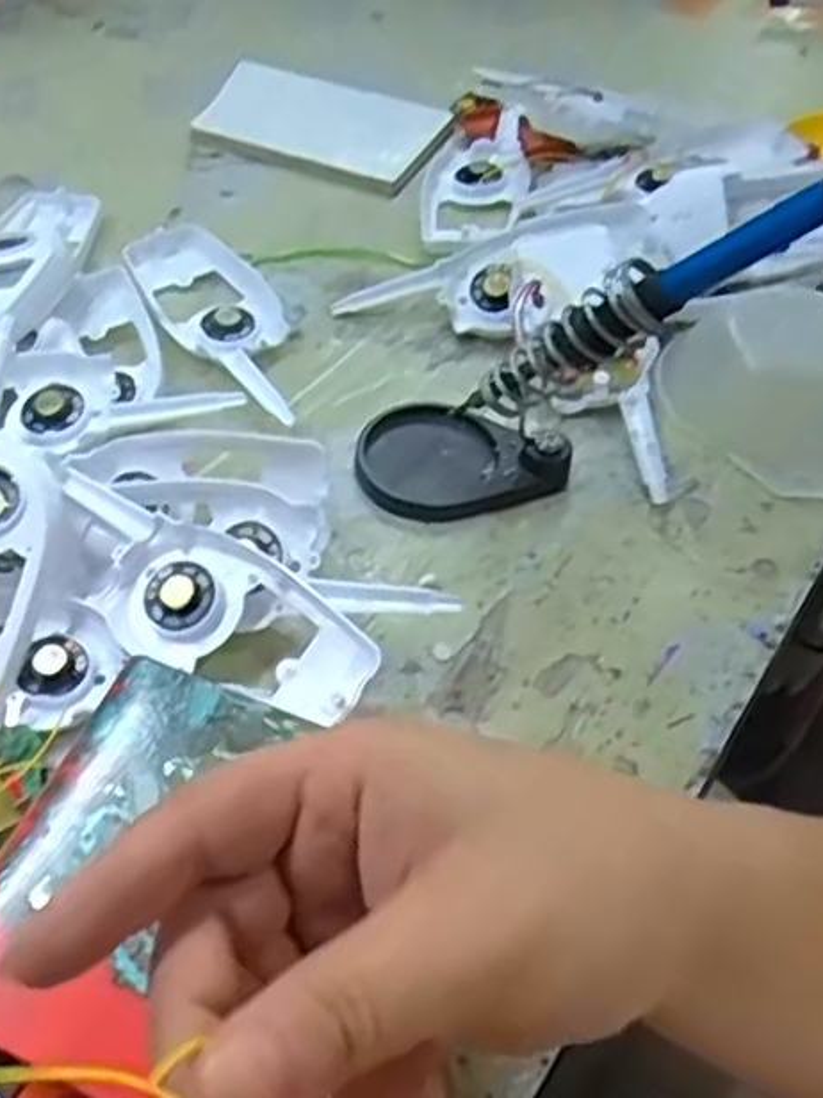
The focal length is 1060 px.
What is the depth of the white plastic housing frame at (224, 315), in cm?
55.3
